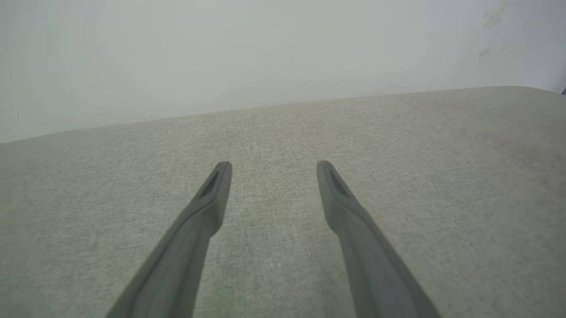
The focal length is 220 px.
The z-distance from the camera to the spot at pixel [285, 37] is 18 in.
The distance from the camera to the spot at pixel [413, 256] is 5 in.
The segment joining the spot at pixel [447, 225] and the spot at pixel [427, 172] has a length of 2 in.
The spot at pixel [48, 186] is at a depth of 7 in.
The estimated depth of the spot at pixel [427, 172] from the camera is 7 in.
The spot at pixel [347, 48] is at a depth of 19 in.
